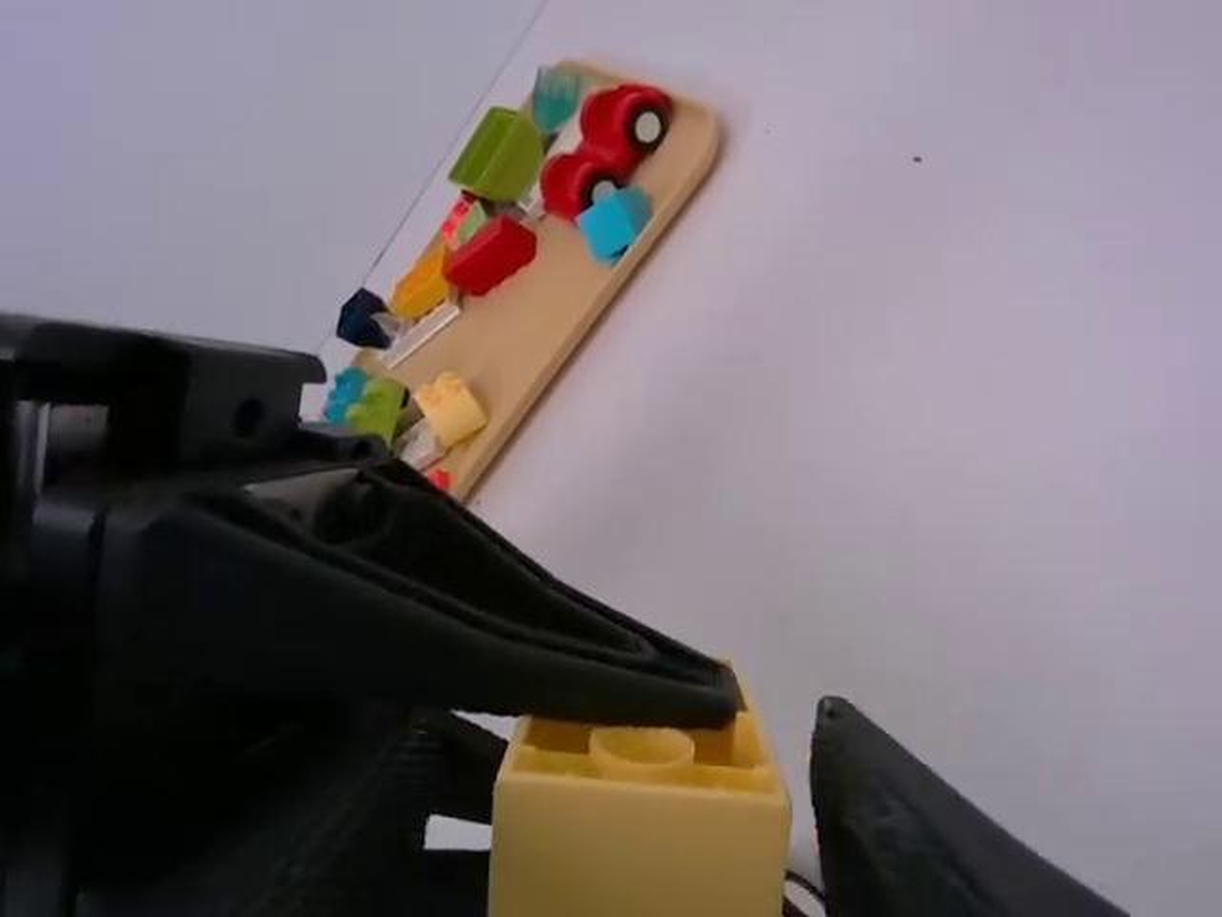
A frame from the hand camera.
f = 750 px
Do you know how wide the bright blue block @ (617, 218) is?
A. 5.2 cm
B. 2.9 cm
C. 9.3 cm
B.

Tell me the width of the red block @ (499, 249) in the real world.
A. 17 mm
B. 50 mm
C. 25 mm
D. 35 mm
D.

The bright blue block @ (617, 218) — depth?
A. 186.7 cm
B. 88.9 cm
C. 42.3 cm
C.

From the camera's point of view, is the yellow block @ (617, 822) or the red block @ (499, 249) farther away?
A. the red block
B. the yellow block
A.

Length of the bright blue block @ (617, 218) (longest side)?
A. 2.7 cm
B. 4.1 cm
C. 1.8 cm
B.

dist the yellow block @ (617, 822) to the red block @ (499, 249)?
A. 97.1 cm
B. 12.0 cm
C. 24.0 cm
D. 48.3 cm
D.

